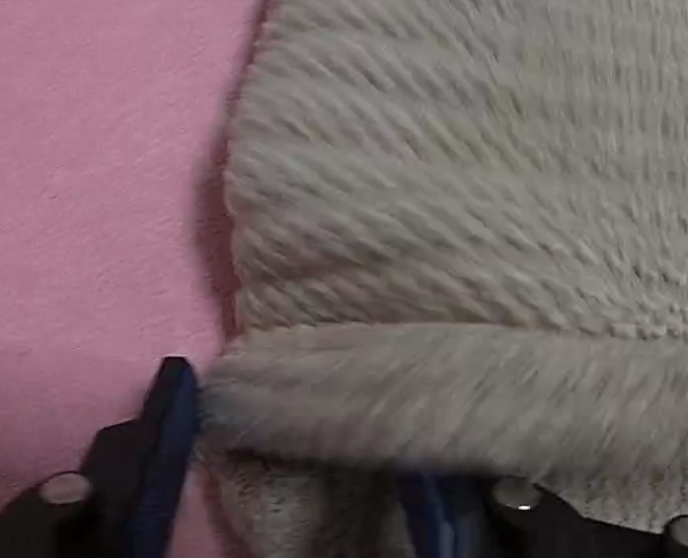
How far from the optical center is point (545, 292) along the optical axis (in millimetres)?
109

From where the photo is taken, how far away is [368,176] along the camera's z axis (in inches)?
4.56

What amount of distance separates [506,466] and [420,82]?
0.265 ft

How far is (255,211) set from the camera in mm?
115

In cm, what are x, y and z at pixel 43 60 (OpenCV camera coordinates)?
(-7.1, -5.2, 12.5)

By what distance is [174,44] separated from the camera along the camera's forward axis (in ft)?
0.450

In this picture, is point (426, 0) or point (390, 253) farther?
point (426, 0)

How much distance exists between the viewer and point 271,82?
0.403 ft

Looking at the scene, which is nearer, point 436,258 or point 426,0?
point 436,258

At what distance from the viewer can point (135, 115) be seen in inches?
5.10

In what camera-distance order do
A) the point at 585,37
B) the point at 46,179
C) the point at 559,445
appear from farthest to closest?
the point at 585,37 > the point at 46,179 > the point at 559,445

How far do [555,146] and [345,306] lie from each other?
0.061m

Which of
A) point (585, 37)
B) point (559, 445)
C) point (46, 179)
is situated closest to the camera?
point (559, 445)

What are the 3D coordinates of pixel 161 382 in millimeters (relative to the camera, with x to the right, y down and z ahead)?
(-31, 18, 102)

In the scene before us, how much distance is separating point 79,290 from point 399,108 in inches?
3.01

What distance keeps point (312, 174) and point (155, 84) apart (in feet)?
0.162

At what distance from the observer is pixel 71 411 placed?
0.108 metres

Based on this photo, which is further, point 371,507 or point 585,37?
point 585,37

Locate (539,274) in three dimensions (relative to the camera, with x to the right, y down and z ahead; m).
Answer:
(0.037, 0.000, 0.111)

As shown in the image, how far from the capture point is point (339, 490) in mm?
109

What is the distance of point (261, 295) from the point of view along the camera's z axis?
0.118 metres

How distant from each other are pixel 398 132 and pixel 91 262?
0.227 feet
